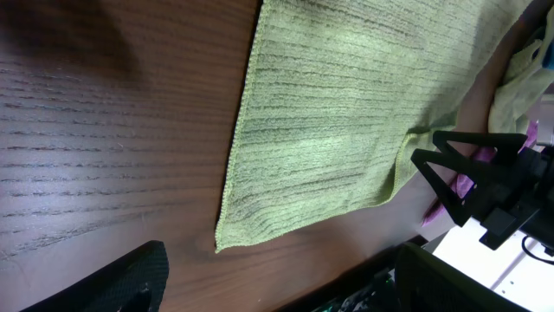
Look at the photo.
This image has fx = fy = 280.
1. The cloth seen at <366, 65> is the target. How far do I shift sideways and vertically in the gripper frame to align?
64 millimetres to the right; 42 millimetres up
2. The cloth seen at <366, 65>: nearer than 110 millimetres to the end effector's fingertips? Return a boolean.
False
